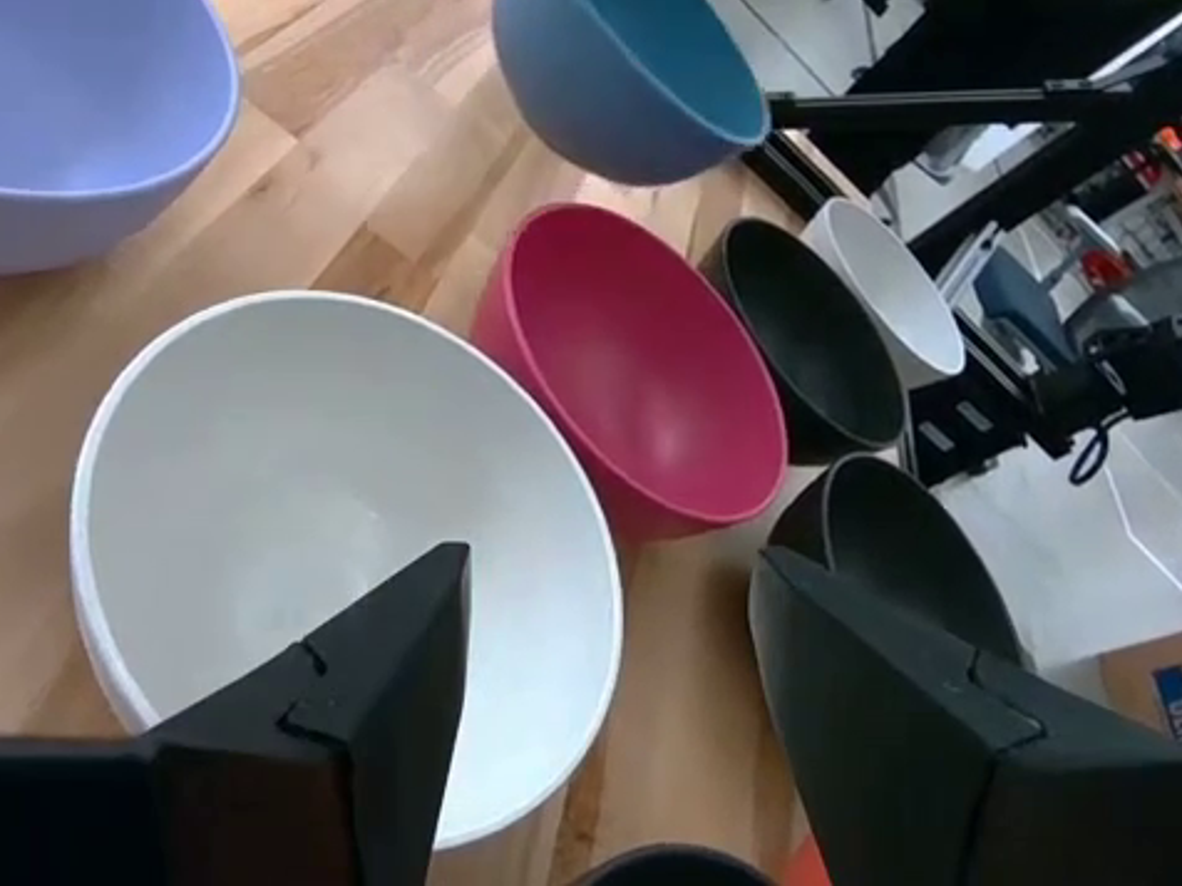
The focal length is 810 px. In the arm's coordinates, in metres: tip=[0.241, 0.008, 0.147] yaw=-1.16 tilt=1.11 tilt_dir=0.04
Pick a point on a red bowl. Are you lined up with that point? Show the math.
Red bowl: pixel (609, 328)
Going straight down, the gripper lands at: (226, 813)
Offset right in the image ≈ 0.125 m
Offset up in the image ≈ 0.235 m
Image right, in the arm's axes = (cos(yaw), sin(yaw)) = (cos(-1.16), sin(-1.16)) = (0.399, -0.917)
Image up, in the arm's axes = (-sin(yaw), cos(yaw)) = (0.917, 0.399)
Move = offset right · image right + offset up · image up = 0.125 · (0.399, -0.917) + 0.235 · (0.917, 0.399) = (0.265, -0.021) m
Goal = tip + move = (0.241, 0.008) + (0.265, -0.021) = (0.506, -0.013) m
Distance to move = √(0.265² + (-0.021)²) = 0.266 m
Lined up (within 0.02 m)? 0.266 ≥ 0.02, so no
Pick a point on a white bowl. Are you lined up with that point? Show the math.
White bowl: pixel (311, 443)
Going straight down, the gripper lands at: (226, 813)
Offset right in the image ≈ -0.008 m (measured in the arm's xy plane; from this camera angle, the point appears right of the landing spot)
Offset up in the image ≈ 0.105 m
Image right, in the arm's axes = (cos(yaw), sin(yaw)) = (cos(-1.16), sin(-1.16)) = (0.399, -0.917)
Image up, in the arm's axes = (-sin(yaw), cos(yaw)) = (0.917, 0.399)
Move = offset right · image right + offset up · image up = -0.008 · (0.399, -0.917) + 0.105 · (0.917, 0.399) = (0.093, 0.049) m
Goal = tip + move = (0.241, 0.008) + (0.093, 0.049) = (0.334, 0.057) m
Distance to move = √(0.093² + 0.049²) = 0.105 m
Lined up (within 0.02 m)? 0.105 ≥ 0.02, so no
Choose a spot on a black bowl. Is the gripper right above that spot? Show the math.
Black bowl: pixel (803, 313)
Going straight down, the gripper lands at: (226, 813)
Offset right in the image ≈ 0.276 m
Offset up in the image ≈ 0.324 m
Image right, in the arm's axes = (cos(yaw), sin(yaw)) = (cos(-1.16), sin(-1.16)) = (0.399, -0.917)
Image up, in the arm's axes = (-sin(yaw), cos(yaw)) = (0.917, 0.399)
Move = offset right · image right + offset up · image up = 0.276 · (0.399, -0.917) + 0.324 · (0.917, 0.399) = (0.407, -0.124) m
Goal = tip + move = (0.241, 0.008) + (0.407, -0.124) = (0.648, -0.116) m
Distance to move = √(0.407² + (-0.124)²) = 0.425 m
Lined up (within 0.02 m)? 0.425 ≥ 0.02, so no
